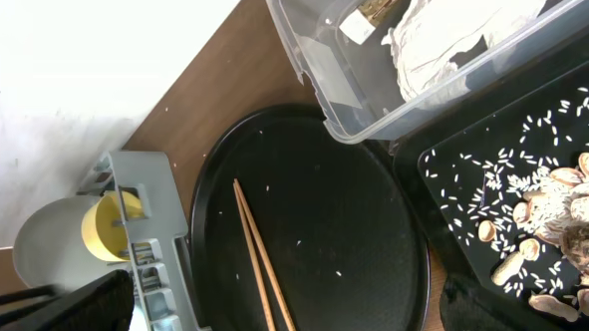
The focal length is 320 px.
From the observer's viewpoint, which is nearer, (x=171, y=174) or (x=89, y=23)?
(x=89, y=23)

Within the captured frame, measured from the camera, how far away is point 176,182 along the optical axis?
567 mm

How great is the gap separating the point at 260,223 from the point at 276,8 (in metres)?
0.27

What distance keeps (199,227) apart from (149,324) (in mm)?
149

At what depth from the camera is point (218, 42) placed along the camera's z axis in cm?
51.0

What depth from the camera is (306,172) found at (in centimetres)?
39.3

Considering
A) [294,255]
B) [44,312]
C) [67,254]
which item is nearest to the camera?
[44,312]

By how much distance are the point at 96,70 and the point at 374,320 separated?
52.2 centimetres

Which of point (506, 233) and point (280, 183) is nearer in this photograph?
point (506, 233)

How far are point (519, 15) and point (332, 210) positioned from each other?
24.4 cm

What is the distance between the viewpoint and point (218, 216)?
491 millimetres

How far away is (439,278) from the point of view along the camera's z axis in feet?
0.98

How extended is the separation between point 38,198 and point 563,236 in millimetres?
980

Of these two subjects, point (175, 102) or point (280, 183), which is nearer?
point (280, 183)

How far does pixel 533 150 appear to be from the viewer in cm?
26.1

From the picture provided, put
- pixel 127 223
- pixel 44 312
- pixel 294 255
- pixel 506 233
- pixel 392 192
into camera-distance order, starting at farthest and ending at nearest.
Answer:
pixel 127 223
pixel 294 255
pixel 392 192
pixel 506 233
pixel 44 312

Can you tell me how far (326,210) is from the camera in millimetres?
375

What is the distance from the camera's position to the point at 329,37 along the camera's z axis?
1.197 feet

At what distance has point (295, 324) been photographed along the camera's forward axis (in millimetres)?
398

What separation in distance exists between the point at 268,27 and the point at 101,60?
0.26m

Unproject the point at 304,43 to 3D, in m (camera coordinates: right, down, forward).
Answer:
(0.009, -0.116, 0.308)

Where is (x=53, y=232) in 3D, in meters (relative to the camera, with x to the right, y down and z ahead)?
(-0.418, 0.117, 0.542)

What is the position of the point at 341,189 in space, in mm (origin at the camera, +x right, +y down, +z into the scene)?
(52, 27, 364)
